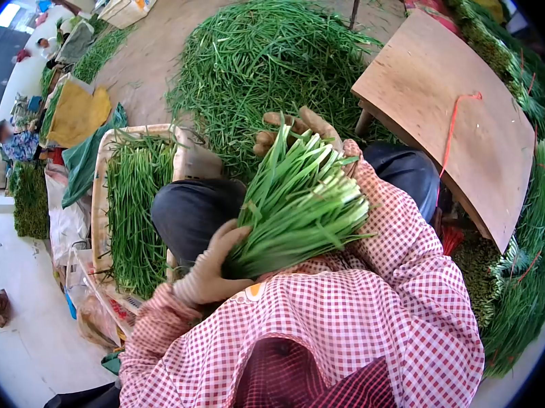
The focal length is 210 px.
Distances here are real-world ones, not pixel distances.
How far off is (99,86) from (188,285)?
197.0 centimetres

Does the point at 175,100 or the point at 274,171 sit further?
the point at 175,100

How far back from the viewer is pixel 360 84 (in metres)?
0.363

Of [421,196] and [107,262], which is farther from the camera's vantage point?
[107,262]

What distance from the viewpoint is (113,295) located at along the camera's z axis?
603mm

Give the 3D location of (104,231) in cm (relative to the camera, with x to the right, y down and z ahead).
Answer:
(-70.6, 12.3, 66.8)

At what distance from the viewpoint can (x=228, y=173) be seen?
0.864 m

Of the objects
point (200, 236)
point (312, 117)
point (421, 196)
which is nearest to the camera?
point (312, 117)

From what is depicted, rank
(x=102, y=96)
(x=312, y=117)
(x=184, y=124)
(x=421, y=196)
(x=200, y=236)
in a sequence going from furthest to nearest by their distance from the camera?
(x=102, y=96)
(x=184, y=124)
(x=200, y=236)
(x=421, y=196)
(x=312, y=117)

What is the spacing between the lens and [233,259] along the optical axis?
0.334m

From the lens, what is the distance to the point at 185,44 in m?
0.901

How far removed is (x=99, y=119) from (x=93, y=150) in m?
0.393

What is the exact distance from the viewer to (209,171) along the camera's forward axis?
0.770 metres

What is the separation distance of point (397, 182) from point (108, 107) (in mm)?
1734

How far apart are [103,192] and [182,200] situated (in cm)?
57.2

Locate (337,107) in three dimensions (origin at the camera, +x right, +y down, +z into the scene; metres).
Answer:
(0.235, -0.345, 0.667)

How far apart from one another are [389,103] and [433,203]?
222mm

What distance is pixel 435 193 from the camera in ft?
1.008

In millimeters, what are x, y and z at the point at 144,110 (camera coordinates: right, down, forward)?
(-756, -560, 983)

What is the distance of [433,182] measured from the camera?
0.986ft

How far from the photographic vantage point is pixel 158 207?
1.283 ft

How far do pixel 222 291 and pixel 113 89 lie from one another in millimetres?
1697

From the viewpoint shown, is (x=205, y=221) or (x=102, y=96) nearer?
(x=205, y=221)
